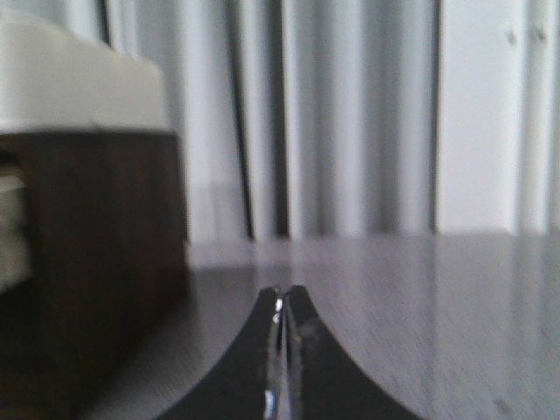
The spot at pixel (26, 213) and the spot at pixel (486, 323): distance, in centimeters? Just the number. 41.4
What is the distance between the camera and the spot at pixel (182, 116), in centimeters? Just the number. 78.5
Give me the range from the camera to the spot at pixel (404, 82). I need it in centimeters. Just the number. 78.5
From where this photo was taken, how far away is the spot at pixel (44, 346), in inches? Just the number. 11.0
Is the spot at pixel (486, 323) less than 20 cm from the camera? no
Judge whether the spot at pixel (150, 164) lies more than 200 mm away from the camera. yes
